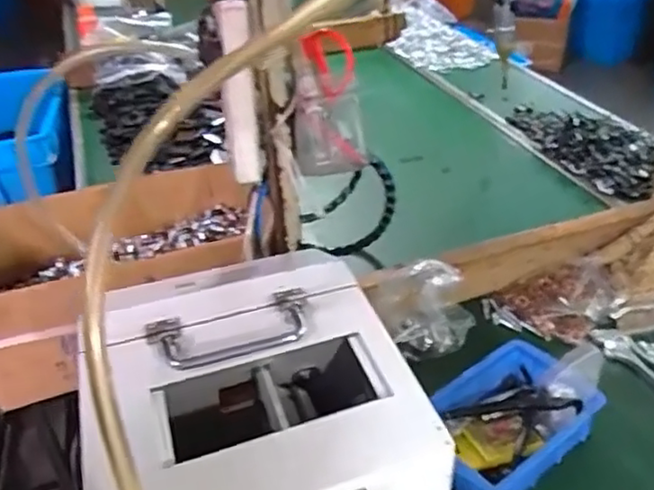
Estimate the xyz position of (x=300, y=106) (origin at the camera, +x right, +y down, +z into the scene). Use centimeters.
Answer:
(-2.8, -15.3, 69.4)

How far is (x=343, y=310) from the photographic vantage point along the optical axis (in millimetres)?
537

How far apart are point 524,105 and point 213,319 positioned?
114.0 cm

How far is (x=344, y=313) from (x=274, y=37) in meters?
0.27

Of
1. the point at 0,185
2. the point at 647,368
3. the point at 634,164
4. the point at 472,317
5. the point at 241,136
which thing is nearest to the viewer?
the point at 241,136

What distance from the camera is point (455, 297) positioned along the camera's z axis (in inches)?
34.14

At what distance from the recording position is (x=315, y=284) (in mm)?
561

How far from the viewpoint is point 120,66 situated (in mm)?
1577

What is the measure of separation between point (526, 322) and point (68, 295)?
1.925ft

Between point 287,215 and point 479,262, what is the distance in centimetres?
28.8

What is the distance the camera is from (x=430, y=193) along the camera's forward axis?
121.9 cm

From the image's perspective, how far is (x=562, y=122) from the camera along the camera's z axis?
1.32m

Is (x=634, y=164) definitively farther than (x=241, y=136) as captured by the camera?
Yes

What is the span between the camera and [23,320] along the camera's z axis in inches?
30.25

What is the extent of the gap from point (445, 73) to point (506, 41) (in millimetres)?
359

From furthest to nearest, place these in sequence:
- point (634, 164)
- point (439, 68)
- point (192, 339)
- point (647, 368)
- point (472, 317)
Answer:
point (439, 68), point (634, 164), point (472, 317), point (647, 368), point (192, 339)

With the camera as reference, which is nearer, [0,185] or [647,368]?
[647,368]

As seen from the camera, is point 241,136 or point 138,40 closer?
point 241,136

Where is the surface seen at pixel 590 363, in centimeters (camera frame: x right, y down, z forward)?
(30.0, 13.5, 69.6)

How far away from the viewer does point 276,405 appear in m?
0.49

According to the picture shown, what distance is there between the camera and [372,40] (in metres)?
1.81

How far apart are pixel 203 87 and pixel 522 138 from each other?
3.589 feet

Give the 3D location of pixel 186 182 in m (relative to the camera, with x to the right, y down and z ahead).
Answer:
(-0.208, -0.095, 0.971)
